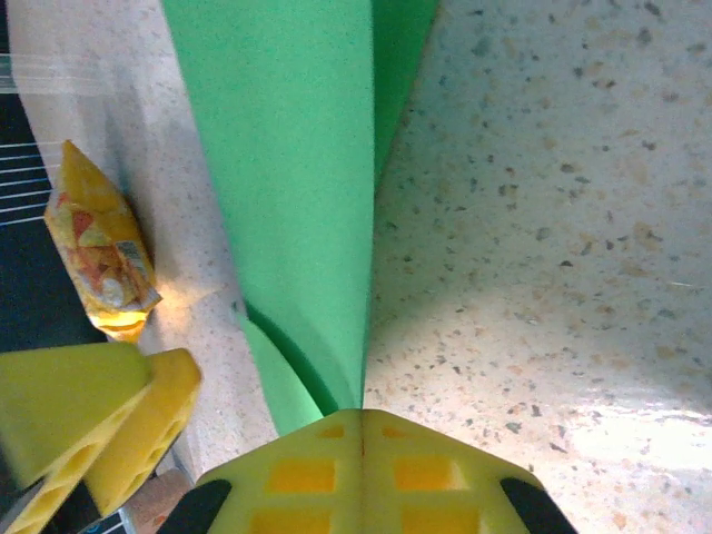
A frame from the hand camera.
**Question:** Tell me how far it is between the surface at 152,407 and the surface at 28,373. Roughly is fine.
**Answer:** About 6 cm.

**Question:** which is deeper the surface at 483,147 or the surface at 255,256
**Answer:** The surface at 255,256.

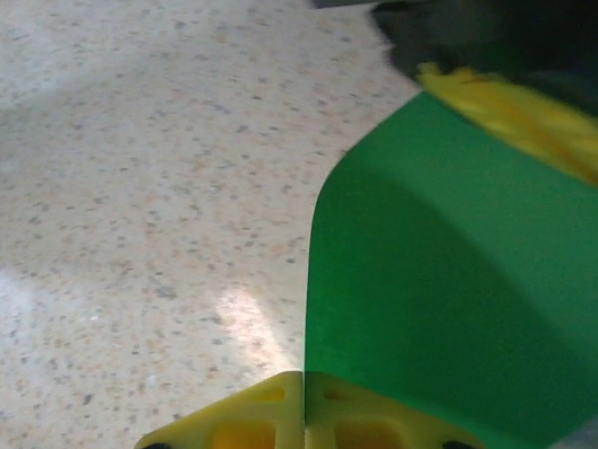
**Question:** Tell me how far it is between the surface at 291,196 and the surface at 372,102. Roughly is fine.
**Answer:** About 5 cm.

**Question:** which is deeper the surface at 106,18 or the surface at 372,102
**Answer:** The surface at 106,18.

